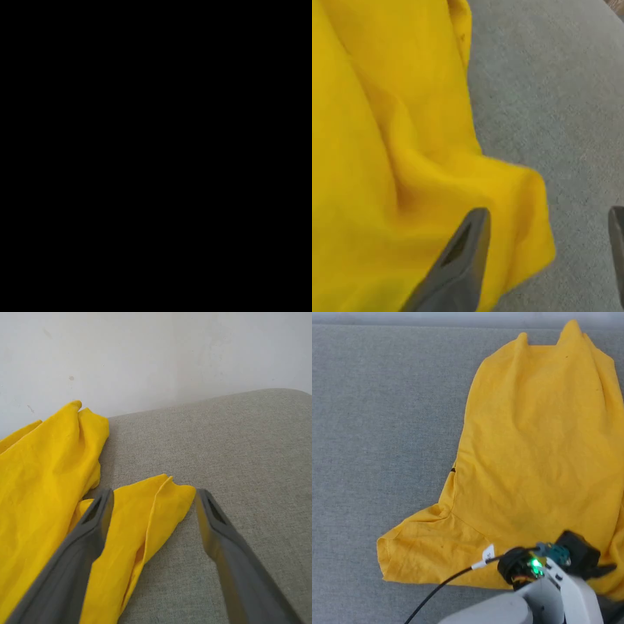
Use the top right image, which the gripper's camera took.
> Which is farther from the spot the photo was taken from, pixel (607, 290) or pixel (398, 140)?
pixel (607, 290)
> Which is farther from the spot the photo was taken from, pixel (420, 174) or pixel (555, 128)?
pixel (555, 128)
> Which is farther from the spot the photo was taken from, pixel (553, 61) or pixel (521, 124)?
pixel (553, 61)
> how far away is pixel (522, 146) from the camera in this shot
204 mm
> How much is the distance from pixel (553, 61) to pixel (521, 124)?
74 mm
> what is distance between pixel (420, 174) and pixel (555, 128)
107 mm
